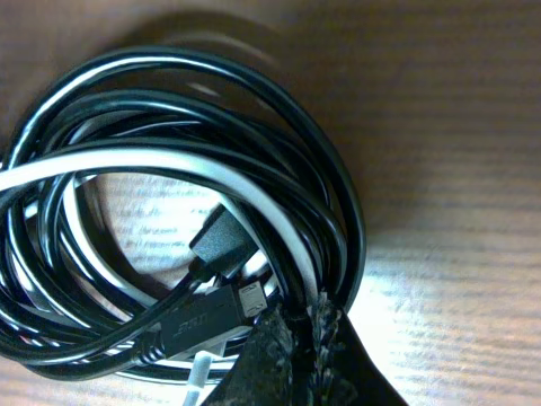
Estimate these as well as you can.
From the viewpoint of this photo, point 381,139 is 0.089 m away.
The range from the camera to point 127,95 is 0.091 m.
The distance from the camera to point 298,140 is 0.093 m.
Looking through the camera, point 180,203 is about 0.104 m away.
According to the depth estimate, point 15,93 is 0.100 m from the camera.
